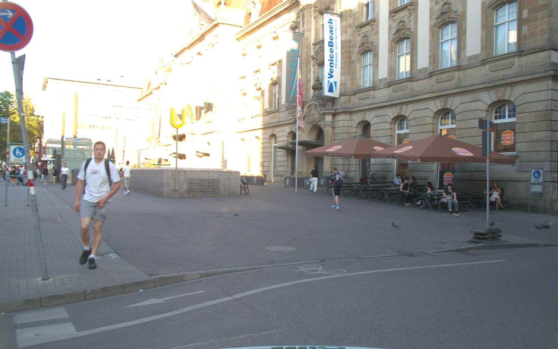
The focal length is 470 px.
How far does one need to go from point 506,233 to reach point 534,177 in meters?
9.96

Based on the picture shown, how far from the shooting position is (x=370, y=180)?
29.0 meters

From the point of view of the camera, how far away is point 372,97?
33.8 meters

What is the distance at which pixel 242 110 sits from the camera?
2156 inches

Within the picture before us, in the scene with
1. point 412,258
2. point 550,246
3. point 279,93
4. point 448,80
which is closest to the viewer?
point 412,258

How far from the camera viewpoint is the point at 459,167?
26878mm

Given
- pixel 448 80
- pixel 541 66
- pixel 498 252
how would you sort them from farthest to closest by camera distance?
1. pixel 448 80
2. pixel 541 66
3. pixel 498 252

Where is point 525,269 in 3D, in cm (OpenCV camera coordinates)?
(434, 166, 840)

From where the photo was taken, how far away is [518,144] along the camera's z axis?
2366 centimetres

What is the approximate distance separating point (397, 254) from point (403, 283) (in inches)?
112

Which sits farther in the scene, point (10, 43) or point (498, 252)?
point (498, 252)

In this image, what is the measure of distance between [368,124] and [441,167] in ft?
25.3

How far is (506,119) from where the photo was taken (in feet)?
81.4

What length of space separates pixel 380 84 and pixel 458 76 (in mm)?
6942

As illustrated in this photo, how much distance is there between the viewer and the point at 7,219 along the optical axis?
12699 mm

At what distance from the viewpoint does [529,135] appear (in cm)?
2316

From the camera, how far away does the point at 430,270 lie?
8025 mm

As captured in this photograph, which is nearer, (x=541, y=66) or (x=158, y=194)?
(x=541, y=66)

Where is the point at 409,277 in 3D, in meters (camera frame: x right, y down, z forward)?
(1.99, 1.59, 7.41)

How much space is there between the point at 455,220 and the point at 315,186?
13282mm

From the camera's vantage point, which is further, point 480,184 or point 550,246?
point 480,184

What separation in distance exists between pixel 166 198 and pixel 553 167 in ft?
61.1

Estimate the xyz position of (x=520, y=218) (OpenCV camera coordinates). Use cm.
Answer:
(962, 183, 1910)
